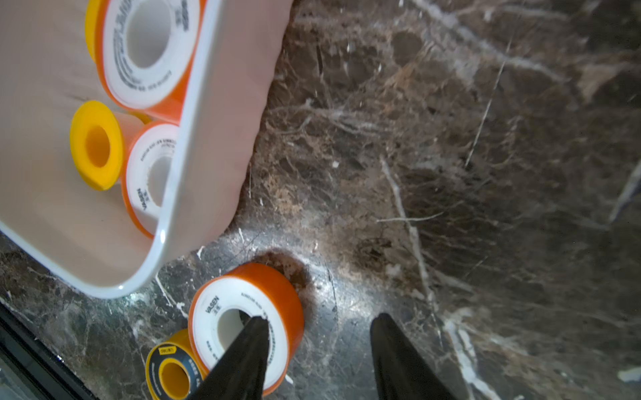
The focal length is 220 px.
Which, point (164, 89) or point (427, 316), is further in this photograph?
point (427, 316)

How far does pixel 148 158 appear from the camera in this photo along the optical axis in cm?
14.6

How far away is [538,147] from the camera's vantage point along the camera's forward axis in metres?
0.109

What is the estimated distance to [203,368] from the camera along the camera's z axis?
0.158 metres

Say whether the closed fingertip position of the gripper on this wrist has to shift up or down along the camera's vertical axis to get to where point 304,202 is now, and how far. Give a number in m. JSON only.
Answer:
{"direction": "up", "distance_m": 0.048}

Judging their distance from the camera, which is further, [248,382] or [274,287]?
[274,287]

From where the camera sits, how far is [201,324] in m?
0.144

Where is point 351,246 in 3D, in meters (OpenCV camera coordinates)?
(0.020, 0.028, 0.139)

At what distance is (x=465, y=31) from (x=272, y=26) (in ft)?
0.326

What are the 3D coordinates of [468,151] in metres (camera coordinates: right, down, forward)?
(0.078, -0.023, 0.118)

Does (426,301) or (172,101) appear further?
(426,301)

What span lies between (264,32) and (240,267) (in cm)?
12.9

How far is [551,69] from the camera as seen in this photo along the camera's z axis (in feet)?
0.348

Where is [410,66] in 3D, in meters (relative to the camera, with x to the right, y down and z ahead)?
(0.050, -0.067, 0.123)

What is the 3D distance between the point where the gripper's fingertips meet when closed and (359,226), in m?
0.059

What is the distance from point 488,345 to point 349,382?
0.277 feet

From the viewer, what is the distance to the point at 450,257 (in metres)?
0.124

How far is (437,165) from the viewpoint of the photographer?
0.122 metres

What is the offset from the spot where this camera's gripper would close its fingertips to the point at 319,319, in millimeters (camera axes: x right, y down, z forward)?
(0, 24, 53)

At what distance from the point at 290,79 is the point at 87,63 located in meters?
0.157

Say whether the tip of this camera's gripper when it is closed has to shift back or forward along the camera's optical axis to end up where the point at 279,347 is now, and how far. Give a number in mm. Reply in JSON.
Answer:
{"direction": "forward", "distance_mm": 33}

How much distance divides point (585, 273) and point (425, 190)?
0.080 meters

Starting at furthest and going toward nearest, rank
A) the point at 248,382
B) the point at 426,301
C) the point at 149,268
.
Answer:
the point at 426,301 → the point at 149,268 → the point at 248,382

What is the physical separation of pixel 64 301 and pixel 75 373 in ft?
0.231

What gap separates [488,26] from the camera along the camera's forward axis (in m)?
0.112

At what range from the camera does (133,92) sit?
10.9cm

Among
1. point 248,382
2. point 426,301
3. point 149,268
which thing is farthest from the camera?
point 426,301
